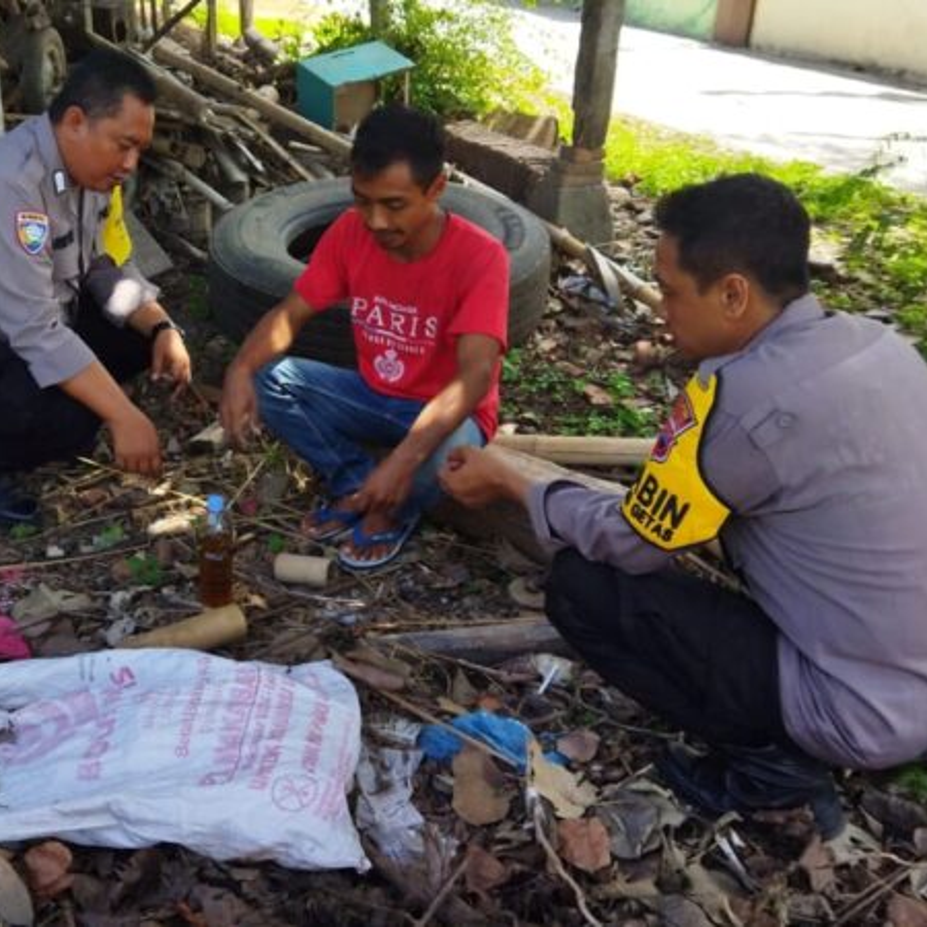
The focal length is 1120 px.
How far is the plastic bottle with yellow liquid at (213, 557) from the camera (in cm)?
339.8
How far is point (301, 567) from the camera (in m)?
3.59
